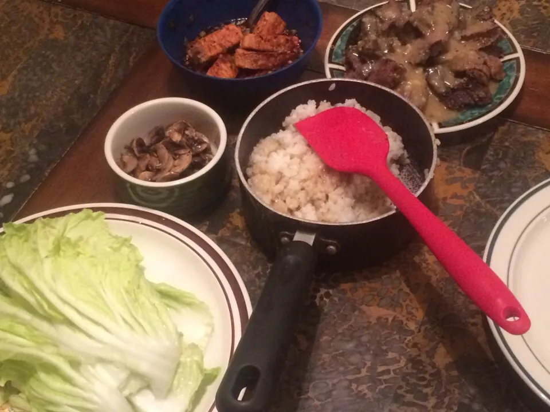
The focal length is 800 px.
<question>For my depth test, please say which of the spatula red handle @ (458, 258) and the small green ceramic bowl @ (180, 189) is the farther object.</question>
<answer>the small green ceramic bowl</answer>
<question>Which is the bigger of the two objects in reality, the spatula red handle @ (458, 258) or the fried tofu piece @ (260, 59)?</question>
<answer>the spatula red handle</answer>
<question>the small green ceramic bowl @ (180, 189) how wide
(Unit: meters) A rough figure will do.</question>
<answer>around 0.11 meters</answer>
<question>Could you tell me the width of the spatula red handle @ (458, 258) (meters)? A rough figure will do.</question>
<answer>around 0.02 meters</answer>
